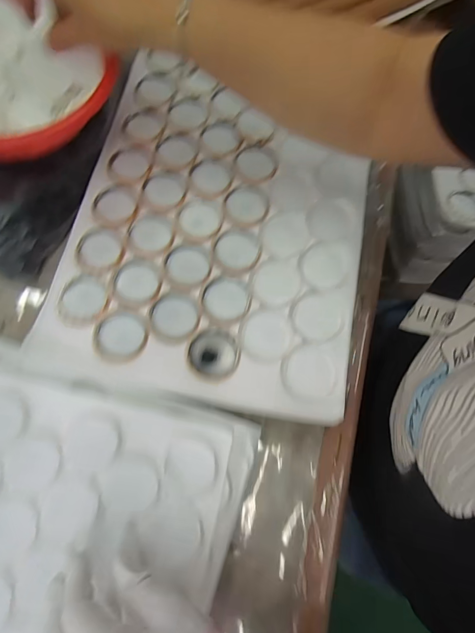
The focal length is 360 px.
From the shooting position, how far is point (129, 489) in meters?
0.322

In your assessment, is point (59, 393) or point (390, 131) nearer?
point (390, 131)

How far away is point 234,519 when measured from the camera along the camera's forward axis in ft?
1.066

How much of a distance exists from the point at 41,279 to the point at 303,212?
0.994 feet

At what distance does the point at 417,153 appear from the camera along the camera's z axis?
0.288 metres

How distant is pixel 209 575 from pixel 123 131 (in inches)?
18.49

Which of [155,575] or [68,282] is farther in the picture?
[68,282]

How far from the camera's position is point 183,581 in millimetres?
296

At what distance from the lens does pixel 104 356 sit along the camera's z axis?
347 millimetres

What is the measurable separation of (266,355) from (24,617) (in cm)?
29.7

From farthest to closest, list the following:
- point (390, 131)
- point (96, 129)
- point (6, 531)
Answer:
point (96, 129), point (6, 531), point (390, 131)

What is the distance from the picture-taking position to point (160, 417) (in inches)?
13.42

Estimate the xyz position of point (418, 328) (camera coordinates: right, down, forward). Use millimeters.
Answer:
(164, 10, 324)

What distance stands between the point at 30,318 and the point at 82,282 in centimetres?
8.0

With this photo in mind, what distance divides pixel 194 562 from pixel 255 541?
0.059m

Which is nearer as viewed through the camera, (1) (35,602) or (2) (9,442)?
(1) (35,602)

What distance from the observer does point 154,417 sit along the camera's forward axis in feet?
1.118

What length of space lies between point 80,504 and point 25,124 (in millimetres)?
352

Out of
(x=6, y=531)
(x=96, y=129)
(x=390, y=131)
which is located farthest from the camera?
(x=96, y=129)

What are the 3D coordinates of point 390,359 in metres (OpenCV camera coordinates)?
(0.192, 0.054, 0.449)

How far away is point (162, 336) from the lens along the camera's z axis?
351 millimetres

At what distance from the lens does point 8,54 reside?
0.369 meters

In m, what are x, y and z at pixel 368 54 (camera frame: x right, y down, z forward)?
(0.097, -0.194, 0.265)
